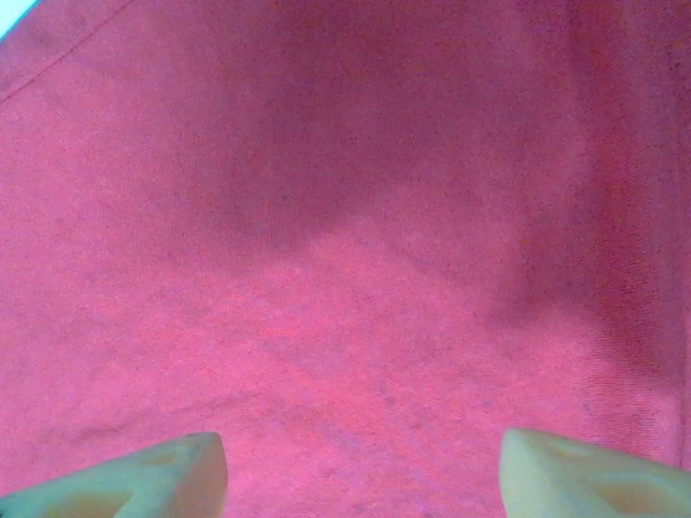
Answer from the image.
7 cm — is the point at 138,409 closer than that to the camera? Return a boolean.
Answer: False
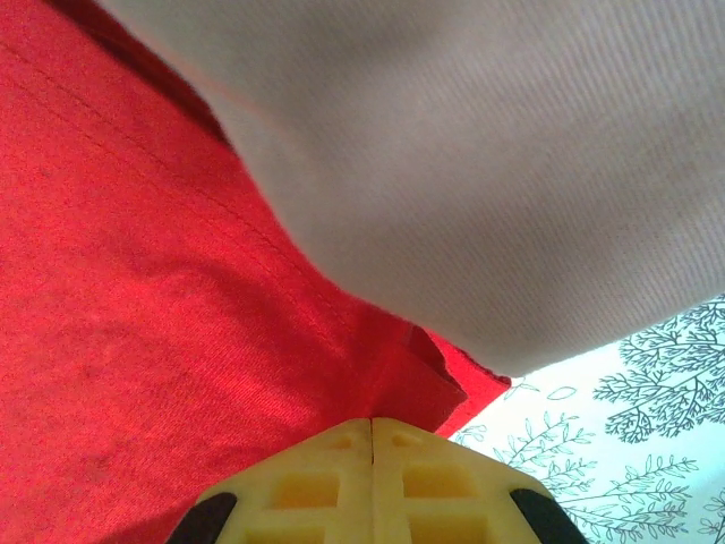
8.1 cm — is the point at 158,426 closer than that to the camera? Return a boolean.
Answer: False
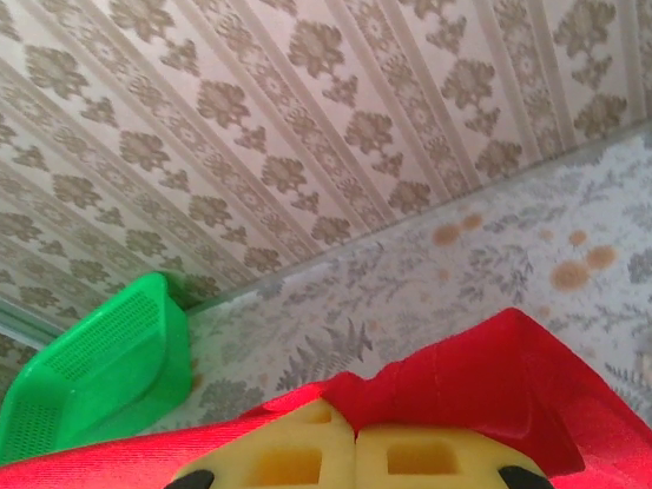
20 cm — is the point at 173,34 closer than that to the camera? Return a boolean.
Answer: False
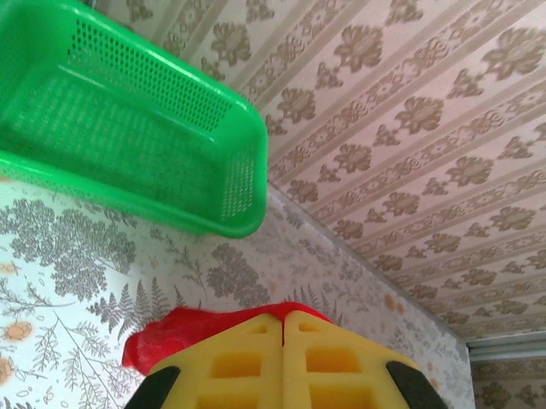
3 cm — is the point at 188,368 closer than that to the camera? Return a boolean.
Answer: False
